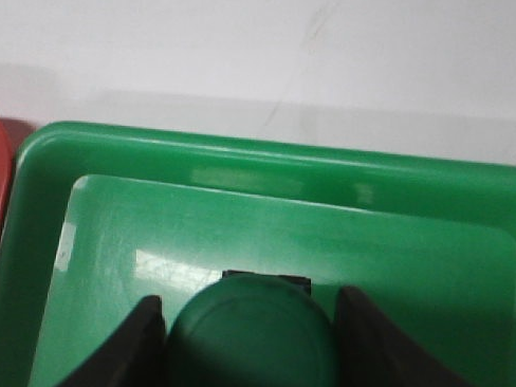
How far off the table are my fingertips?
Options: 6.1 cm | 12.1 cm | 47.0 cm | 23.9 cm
12.1 cm
